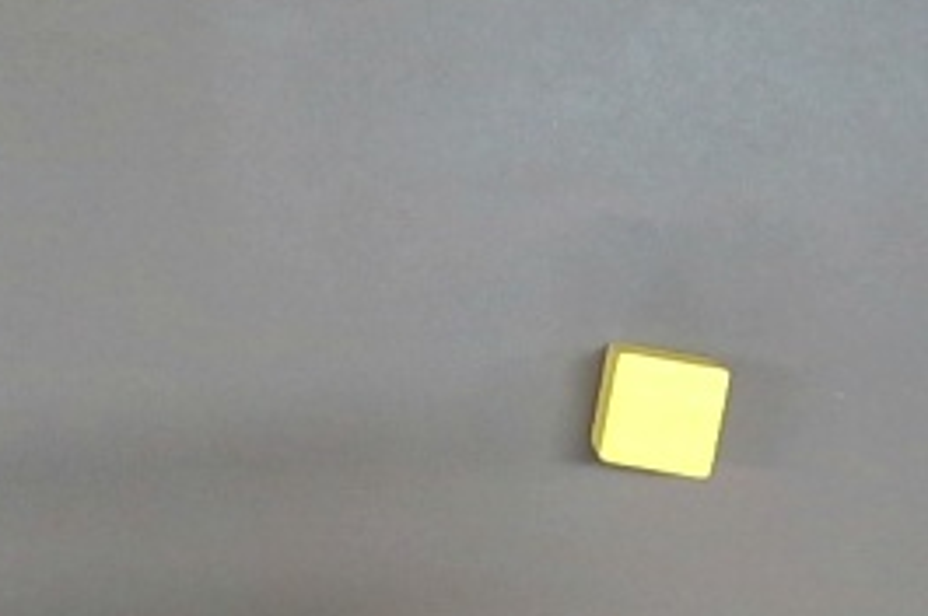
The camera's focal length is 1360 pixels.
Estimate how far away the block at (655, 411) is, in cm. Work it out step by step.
Real span ≈ 5.9 cm
Edges: (592, 401), (724, 423)
Apparent span = √((724 - 592)² + (423 - 401)²) = 134 px
Distance = focal length × real span / apparent span = 1360 × 5.9 / 134 = 59.9 cm
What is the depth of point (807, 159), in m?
0.63
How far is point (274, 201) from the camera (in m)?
0.63
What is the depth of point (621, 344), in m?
0.63
